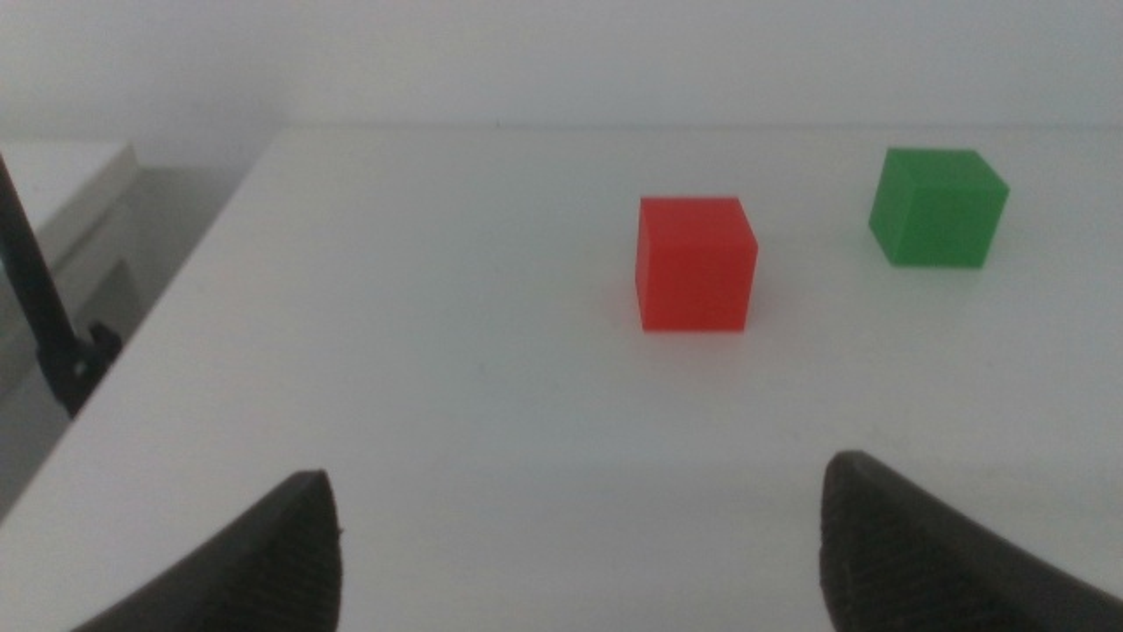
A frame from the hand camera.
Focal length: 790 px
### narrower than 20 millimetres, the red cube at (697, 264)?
No.

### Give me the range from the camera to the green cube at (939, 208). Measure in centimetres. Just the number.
42.7

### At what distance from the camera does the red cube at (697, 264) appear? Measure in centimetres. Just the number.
37.4

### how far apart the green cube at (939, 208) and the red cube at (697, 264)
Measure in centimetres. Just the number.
15.1

